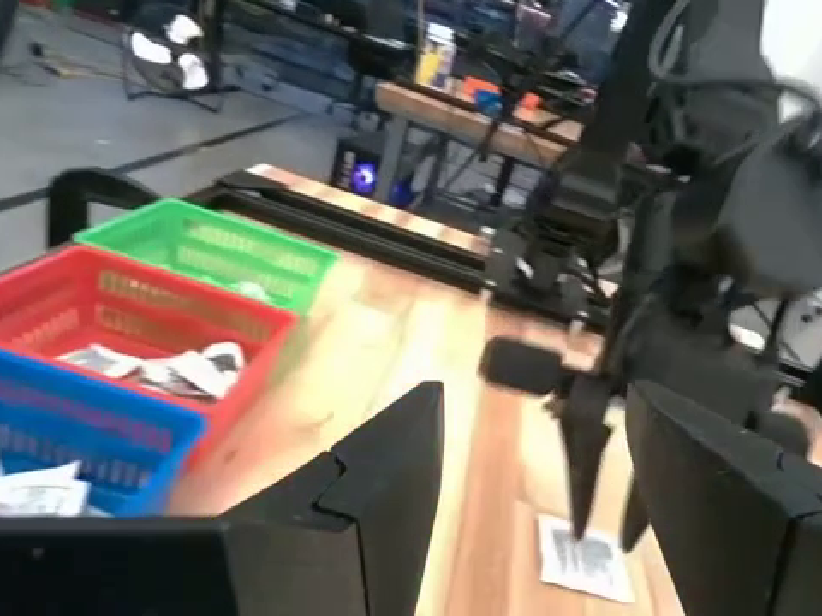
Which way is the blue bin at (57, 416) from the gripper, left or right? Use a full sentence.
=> The lateral correction needed for the blue bin at (57, 416) is to the left.
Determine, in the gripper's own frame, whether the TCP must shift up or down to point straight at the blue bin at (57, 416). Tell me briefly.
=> Move down.
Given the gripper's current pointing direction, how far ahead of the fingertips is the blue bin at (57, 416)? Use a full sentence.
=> Counting only the direction the gripper points, the blue bin at (57, 416) is ahead of the jaw tips by 5.5in.
